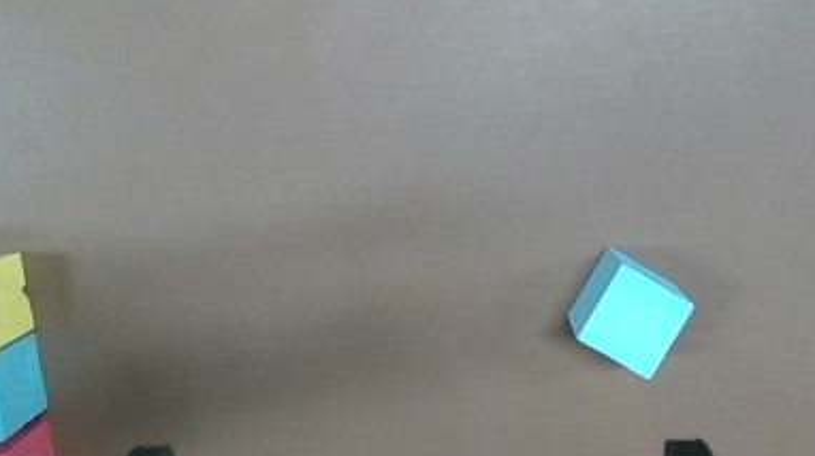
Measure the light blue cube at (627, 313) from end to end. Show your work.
Physical span ≈ 6.9 cm
Edges: (585, 288), (673, 341)
Span in pixels = √((673 − 585)² + (341 − 288)²) = 103 px
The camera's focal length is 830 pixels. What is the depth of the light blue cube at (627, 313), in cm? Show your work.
Depth = focal length × physical span / span in pixels = 830 × 6.9 / 103 = 55.6 cm
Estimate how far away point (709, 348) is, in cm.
61.8
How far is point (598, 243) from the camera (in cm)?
61.1
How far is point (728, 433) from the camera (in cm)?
62.4
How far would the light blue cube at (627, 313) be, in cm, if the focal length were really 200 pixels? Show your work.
Depth = focal length × physical span / span in pixels = 200 × 6.9 / 103 = 13.4 cm
